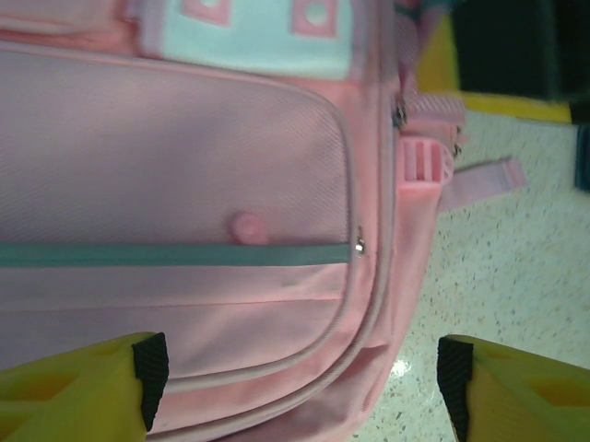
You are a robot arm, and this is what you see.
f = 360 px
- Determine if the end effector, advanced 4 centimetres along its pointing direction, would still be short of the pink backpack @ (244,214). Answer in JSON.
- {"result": true}
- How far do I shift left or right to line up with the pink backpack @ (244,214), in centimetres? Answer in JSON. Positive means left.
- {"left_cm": 2.7}
